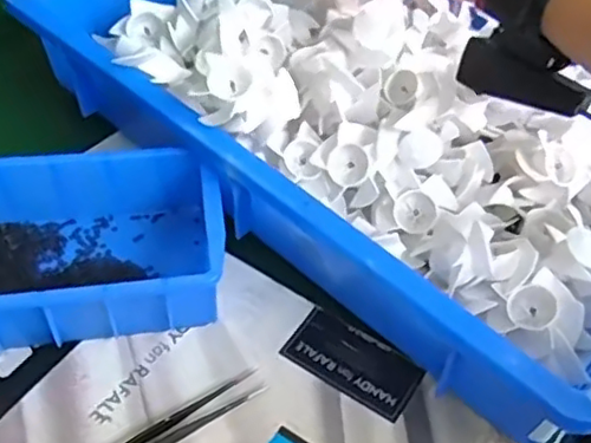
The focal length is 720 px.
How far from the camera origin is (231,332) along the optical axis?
1.322 ft

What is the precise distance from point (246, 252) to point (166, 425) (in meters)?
0.112

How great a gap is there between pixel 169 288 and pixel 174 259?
0.198 feet

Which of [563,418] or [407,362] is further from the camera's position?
[407,362]

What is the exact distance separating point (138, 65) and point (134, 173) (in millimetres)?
63

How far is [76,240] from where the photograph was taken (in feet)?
1.412

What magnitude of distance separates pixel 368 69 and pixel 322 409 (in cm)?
21.2

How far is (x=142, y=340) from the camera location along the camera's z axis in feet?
1.309

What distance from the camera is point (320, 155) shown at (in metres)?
0.407

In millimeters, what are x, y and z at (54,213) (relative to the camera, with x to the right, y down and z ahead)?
(-141, -5, 435)

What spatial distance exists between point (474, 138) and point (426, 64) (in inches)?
2.55

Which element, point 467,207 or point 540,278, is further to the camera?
point 467,207

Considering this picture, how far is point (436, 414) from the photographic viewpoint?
1.226 ft

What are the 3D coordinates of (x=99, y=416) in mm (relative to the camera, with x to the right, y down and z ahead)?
(-96, 97, 370)

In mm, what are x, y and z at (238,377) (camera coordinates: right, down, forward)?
(-30, 82, 384)

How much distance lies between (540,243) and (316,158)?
0.133 m

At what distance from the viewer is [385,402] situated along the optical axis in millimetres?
378

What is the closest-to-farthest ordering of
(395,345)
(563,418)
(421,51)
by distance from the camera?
(563,418) < (395,345) < (421,51)

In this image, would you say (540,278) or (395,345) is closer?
(540,278)

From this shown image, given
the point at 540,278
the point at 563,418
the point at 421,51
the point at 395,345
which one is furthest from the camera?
the point at 421,51

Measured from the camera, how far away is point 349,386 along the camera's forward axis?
0.385m

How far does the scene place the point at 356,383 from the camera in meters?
0.386

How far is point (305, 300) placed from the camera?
41.6cm
